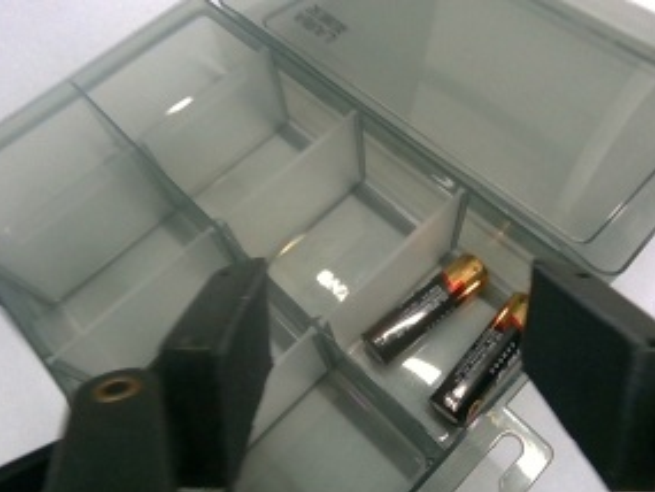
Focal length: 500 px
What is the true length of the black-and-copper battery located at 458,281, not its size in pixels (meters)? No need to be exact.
0.05 meters.
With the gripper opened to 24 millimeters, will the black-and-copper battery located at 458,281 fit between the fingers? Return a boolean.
True
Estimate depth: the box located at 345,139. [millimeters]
181 millimeters.
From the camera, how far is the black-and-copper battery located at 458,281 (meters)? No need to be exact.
0.17 meters.
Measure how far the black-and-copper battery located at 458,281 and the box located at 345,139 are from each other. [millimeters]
65 millimeters.
